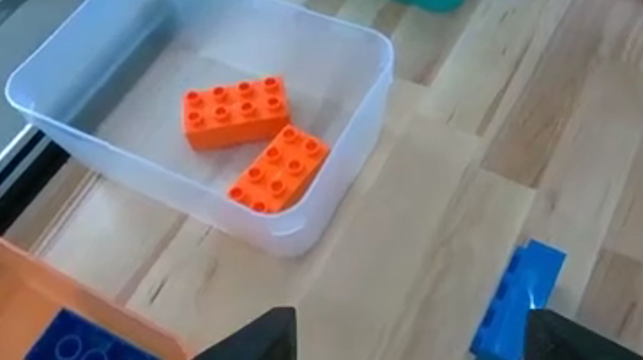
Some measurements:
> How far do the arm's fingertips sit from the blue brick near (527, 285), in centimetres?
18.4 cm
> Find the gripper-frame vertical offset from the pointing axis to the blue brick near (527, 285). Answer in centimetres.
down 6.2 cm
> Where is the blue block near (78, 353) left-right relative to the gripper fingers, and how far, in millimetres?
left 155 mm
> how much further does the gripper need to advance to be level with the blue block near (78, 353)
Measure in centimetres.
14.9 cm
